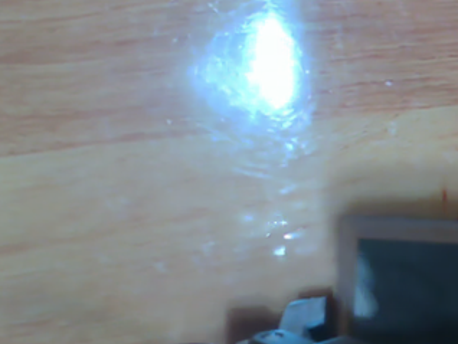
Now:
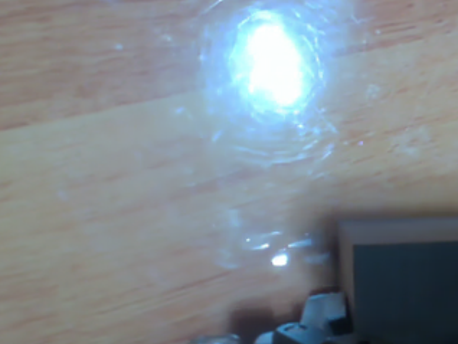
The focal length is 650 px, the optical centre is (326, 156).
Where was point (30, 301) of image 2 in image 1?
out of view
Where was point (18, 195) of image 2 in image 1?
out of view
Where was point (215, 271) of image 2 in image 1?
out of view
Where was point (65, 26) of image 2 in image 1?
out of view
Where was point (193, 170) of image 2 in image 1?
out of view
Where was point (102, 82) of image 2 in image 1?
out of view
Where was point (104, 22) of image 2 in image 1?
out of view
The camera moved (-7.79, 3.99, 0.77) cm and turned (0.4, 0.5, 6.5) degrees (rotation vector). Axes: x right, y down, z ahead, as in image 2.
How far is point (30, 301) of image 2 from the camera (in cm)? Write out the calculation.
In image 1: out of view, so can't triangulate
Depth ≈ 22.3 cm
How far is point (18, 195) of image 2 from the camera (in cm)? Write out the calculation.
In image 1: out of view, so can't triangulate
Depth ≈ 22.3 cm
